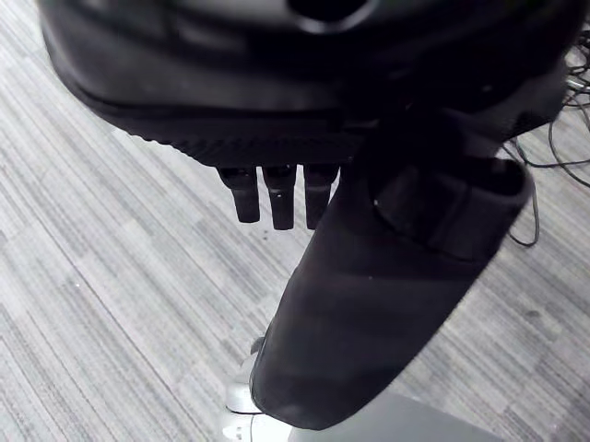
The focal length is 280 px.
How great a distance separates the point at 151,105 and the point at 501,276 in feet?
2.469

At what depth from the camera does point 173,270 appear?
2.052 feet

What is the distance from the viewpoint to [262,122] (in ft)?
0.213

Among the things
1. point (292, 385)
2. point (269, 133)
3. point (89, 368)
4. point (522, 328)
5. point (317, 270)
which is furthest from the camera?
point (522, 328)

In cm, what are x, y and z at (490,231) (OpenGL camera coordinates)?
(4.3, 0.0, -6.5)

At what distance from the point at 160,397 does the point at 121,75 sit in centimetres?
66.1

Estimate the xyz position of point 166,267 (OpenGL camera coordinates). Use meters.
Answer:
(-0.318, -0.080, -0.628)

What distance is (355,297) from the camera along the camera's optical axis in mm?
87

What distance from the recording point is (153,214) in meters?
0.670

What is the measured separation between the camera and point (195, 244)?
64.7 centimetres

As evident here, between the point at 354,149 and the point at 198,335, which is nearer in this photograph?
the point at 354,149

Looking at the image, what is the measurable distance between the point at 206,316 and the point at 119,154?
1.594 feet

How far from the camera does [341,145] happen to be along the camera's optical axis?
8.0cm

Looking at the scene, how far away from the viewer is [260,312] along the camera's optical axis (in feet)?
1.963

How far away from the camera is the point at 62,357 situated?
560 mm

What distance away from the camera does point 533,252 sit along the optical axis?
64.9cm

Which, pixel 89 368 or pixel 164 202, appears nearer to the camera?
pixel 89 368

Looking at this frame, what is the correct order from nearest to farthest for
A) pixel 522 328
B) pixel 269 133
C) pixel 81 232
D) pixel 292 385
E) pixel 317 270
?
pixel 269 133
pixel 317 270
pixel 292 385
pixel 522 328
pixel 81 232

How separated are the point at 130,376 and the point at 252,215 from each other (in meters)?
0.556

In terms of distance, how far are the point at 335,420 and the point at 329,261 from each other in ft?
0.290

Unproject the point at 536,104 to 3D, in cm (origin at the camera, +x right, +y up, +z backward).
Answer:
(5.9, 3.3, -7.1)

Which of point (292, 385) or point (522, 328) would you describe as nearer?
point (292, 385)

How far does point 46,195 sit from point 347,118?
0.894 metres
